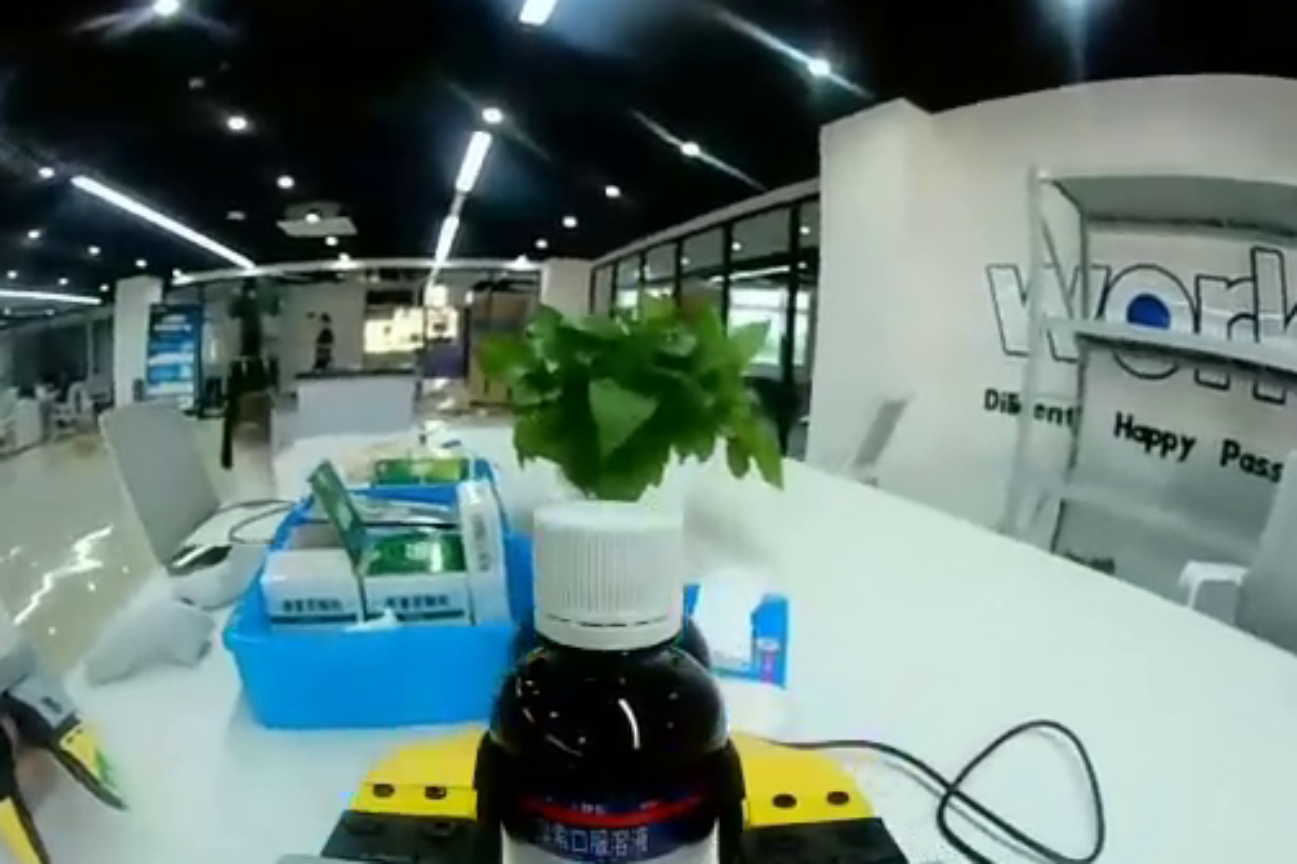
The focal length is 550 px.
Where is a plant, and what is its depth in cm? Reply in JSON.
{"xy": [620, 395], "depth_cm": 54.3}
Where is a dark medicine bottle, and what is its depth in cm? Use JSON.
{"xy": [609, 720], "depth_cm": 8.7}
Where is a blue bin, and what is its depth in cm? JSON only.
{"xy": [413, 674], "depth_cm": 30.2}
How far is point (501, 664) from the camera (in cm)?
31.9
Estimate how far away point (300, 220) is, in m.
4.702
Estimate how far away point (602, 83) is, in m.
2.894
